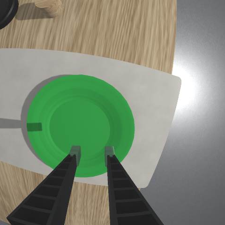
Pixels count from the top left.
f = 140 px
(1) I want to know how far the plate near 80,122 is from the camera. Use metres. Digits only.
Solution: 0.245
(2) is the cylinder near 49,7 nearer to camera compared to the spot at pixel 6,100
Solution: yes
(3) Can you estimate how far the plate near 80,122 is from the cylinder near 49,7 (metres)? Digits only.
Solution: 0.209
